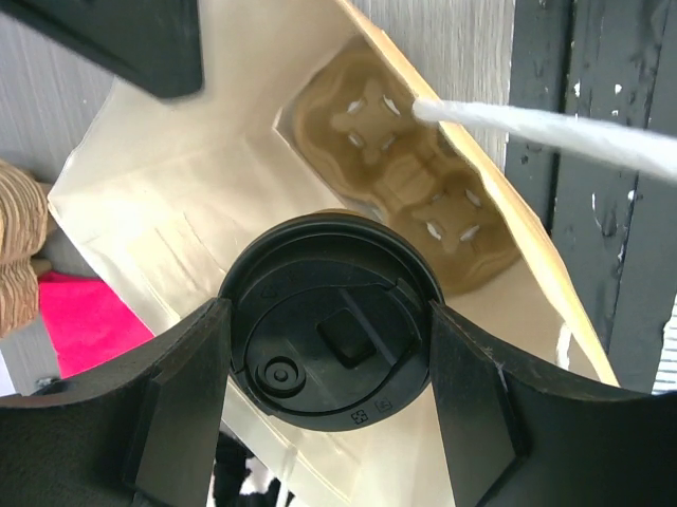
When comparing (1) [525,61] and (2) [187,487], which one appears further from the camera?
(1) [525,61]

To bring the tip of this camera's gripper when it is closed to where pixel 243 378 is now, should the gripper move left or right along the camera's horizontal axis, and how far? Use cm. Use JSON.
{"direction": "left", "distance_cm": 3.1}

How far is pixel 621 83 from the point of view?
0.32 m

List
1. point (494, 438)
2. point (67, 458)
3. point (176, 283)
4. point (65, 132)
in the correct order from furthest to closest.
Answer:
point (65, 132) → point (176, 283) → point (494, 438) → point (67, 458)

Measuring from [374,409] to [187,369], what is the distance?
0.270ft

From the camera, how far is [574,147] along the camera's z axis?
1.096 feet

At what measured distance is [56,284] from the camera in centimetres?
50.5

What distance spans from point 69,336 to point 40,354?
0.376ft

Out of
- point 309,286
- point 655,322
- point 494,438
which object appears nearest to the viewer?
point 494,438

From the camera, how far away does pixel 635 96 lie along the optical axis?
12.54 inches

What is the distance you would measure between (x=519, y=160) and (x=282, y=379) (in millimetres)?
304

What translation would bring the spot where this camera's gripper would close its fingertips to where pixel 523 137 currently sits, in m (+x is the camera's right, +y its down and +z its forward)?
(0.159, -0.118, 0.200)

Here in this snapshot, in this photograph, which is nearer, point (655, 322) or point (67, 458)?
point (67, 458)

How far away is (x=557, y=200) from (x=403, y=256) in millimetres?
275

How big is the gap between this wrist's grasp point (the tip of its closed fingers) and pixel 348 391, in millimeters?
32

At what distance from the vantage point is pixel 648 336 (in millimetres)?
370

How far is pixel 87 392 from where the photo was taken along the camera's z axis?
0.216 ft

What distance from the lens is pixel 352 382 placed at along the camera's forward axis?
149mm

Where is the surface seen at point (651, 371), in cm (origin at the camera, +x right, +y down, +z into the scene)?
(28.8, 10.7, 37.9)

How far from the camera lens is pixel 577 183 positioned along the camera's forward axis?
0.35 metres

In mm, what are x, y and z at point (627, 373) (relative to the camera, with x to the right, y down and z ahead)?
(271, 111, 386)

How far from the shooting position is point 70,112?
0.46 meters

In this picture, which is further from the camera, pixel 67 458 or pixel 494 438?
pixel 494 438

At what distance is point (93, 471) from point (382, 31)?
0.37 metres

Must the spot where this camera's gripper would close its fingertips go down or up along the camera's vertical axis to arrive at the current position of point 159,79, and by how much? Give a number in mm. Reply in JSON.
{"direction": "up", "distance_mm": 63}

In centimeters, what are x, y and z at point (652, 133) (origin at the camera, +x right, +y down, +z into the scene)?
(24.4, -9.5, 32.0)

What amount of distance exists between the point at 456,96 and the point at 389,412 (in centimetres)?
29.1
